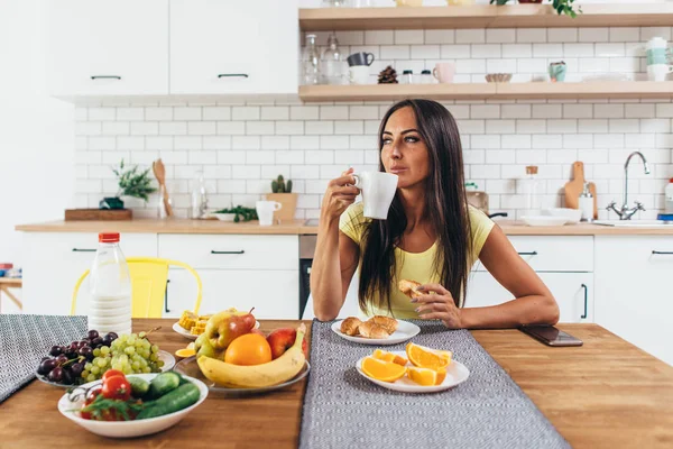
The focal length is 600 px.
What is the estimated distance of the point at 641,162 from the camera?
367cm

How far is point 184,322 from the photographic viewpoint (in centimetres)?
149

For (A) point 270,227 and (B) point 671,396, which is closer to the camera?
(B) point 671,396

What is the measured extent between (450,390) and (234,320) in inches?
16.3

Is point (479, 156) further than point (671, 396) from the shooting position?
Yes

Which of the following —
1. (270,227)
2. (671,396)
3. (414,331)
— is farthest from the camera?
(270,227)

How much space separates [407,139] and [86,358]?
1.15m

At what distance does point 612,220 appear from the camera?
364cm

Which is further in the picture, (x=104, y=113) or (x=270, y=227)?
(x=104, y=113)

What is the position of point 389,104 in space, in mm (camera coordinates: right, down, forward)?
(329, -737, 3725)

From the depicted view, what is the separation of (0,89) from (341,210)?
3.24 metres

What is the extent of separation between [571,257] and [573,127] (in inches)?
40.0

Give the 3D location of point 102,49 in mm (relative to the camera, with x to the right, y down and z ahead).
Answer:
(-1309, -976, 3381)

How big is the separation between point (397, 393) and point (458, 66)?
3.00m

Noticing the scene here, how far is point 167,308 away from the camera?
10.3ft

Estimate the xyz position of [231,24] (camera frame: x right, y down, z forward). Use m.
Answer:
(-0.58, -1.11, 3.33)

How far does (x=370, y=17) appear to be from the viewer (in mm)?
3406

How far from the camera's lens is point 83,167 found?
386 centimetres

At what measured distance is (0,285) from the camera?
3.72 m

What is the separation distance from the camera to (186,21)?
3.34 m

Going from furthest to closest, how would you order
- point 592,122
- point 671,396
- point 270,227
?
point 592,122
point 270,227
point 671,396

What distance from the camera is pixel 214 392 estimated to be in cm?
106

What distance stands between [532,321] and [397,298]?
44cm
